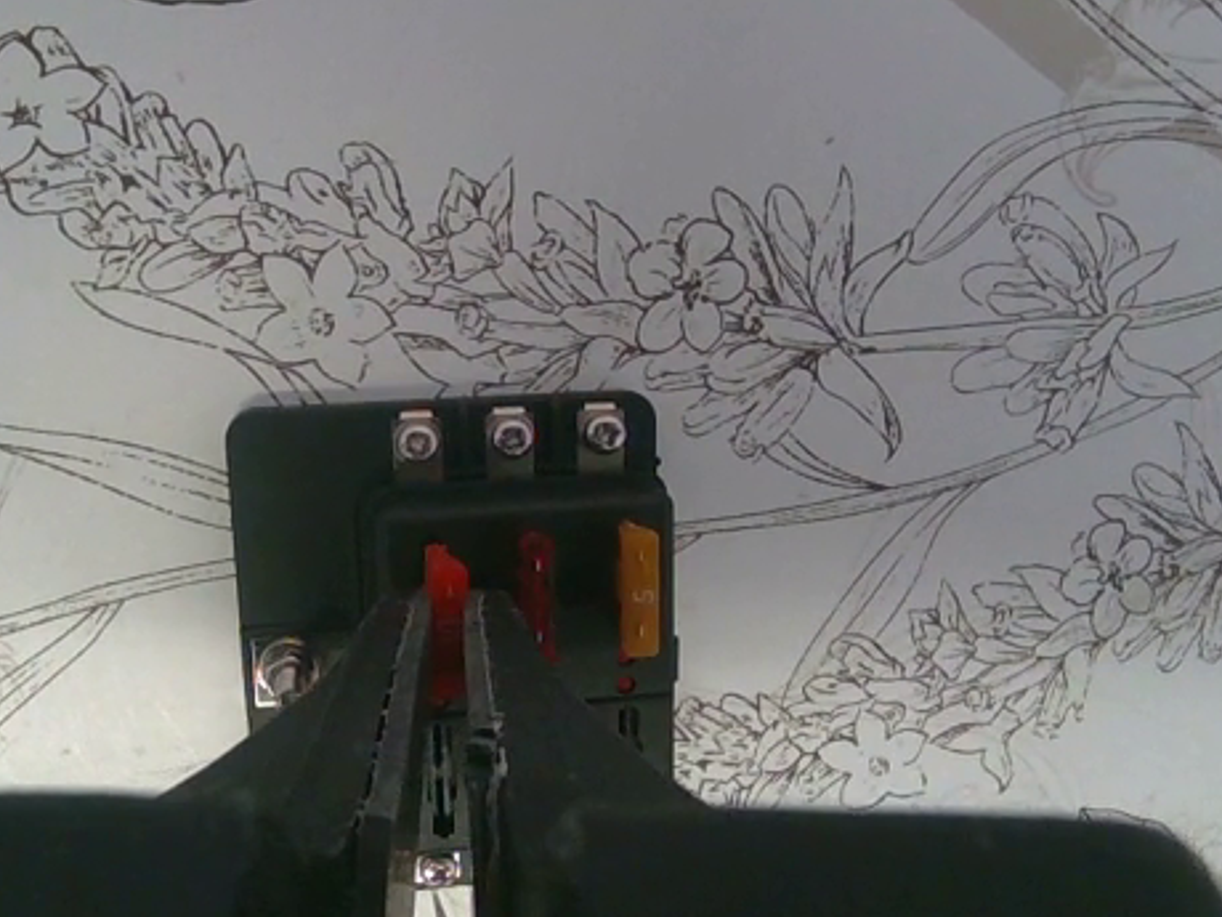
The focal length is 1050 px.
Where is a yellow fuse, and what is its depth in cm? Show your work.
Location: (636, 591)
Edges: (640, 527), (640, 657)
Apparent size = 657 - 527 = 130 px
Actual size ≈ 2.0 cm
Depth = focal length × actual size / apparent size = 1050 × 2.0 / 130 = 16.2 cm
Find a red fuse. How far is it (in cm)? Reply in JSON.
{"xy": [444, 580], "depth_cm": 14.8}
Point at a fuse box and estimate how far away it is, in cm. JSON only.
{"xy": [304, 516], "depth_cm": 16.7}
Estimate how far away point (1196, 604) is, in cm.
19.9
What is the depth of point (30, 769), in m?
0.174
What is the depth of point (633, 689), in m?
0.166
